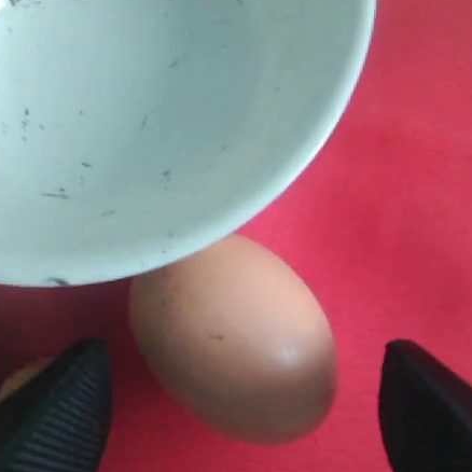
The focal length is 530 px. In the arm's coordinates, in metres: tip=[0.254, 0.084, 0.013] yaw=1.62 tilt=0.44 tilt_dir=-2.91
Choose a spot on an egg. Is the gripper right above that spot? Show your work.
Egg: pixel (232, 332)
Where the gripper would land: (250, 379)
Gap right in the image ≈ -0.003 m
Gap up in the image ≈ 0.011 m
Image right, in the arm's axes = (cos(yaw), sin(yaw)) = (cos(1.62), sin(1.62)) = (-0.049, 0.999)
Image up, in the arm's axes = (-sin(yaw), cos(yaw)) = (-0.999, -0.049)
Move = gap right · image right + gap up · image up = -0.003 · (-0.049, 0.999) + 0.011 · (-0.999, -0.049) = (-0.011, -0.004) m
Goal = tip + move = (0.254, 0.084) + (-0.011, -0.004) = (0.243, 0.080) m
Distance to move = √((-0.011)² + (-0.004)²) = 0.012 m
Lined up (within 0.02 m)? 0.012 < 0.02, so yes
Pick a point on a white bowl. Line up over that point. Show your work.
White bowl: pixel (91, 135)
Where the gripper would land: (250, 379)
Gap right in the image ≈ -0.048 m
Gap up in the image ≈ 0.062 m
Image right, in the arm's axes = (cos(yaw), sin(yaw)) = (cos(1.62), sin(1.62)) = (-0.049, 0.999)
Image up, in the arm's axes = (-sin(yaw), cos(yaw)) = (-0.999, -0.049)
Move = gap right · image right + gap up · image up = -0.048 · (-0.049, 0.999) + 0.062 · (-0.999, -0.049) = (-0.060, -0.051) m
Goal = tip + move = (0.254, 0.084) + (-0.060, -0.051) = (0.194, 0.033) m
Distance to move = √((-0.060)² + (-0.051)²) = 0.079 m
Lined up before the move (within 0.02 m)? 0.079 ≥ 0.02, so no
